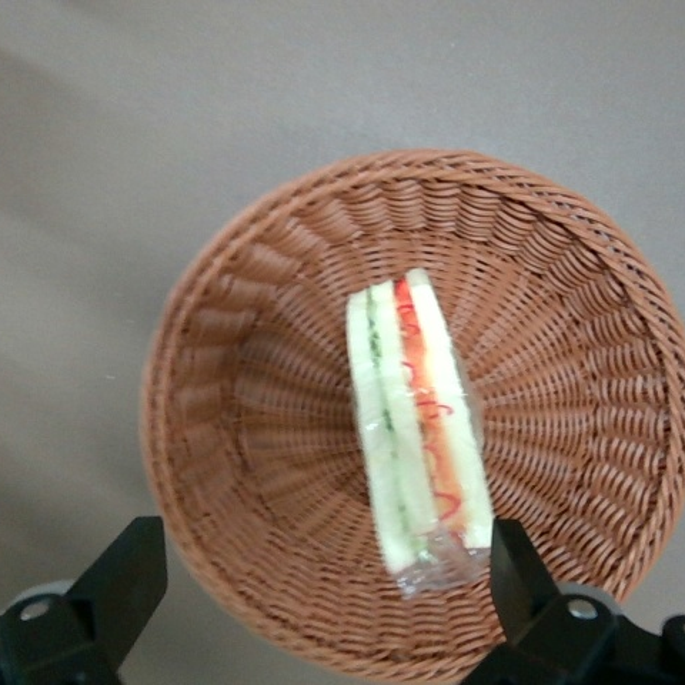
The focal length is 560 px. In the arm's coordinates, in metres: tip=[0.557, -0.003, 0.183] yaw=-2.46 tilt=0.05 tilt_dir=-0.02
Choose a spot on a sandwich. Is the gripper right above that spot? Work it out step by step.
Sandwich: at (417, 417)
Going straight down, the gripper lands at: (353, 436)
Offset right in the image ~ 0.029 m
Offset up in the image ~ 0.010 m
Image right, in the arm's axes = (cos(yaw), sin(yaw)) = (cos(-2.46), sin(-2.46)) = (-0.777, -0.630)
Image up, in the arm's axes = (-sin(yaw), cos(yaw)) = (0.630, -0.777)
Move = offset right * image right + offset up * image up = 0.029 * (-0.777, -0.630) + 0.010 * (0.630, -0.777) = (-0.016, -0.026) m
Goal = tip + move = (0.557, -0.003) + (-0.016, -0.026) = (0.541, -0.029) m
Distance to move = sqrt((-0.016)**2 + (-0.026)**2) = 0.031 m
Lined up (within 0.02 m)? 0.031 >= 0.02, so no
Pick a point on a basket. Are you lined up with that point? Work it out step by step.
Basket: at (270, 273)
Going straight down, the gripper lands at: (353, 436)
Offset right in the image ~ -0.049 m
Offset up in the image ~ 0.075 m
Image right, in the arm's axes = (cos(yaw), sin(yaw)) = (cos(-2.46), sin(-2.46)) = (-0.777, -0.630)
Image up, in the arm's axes = (-sin(yaw), cos(yaw)) = (0.630, -0.777)
Move = offset right * image right + offset up * image up = -0.049 * (-0.777, -0.630) + 0.075 * (0.630, -0.777) = (0.085, -0.027) m
Goal = tip + move = (0.557, -0.003) + (0.085, -0.027) = (0.642, -0.030) m
Distance to move = sqrt(0.085**2 + (-0.027)**2) = 0.089 m
Lined up (within 0.02 m)? 0.089 >= 0.02, so no
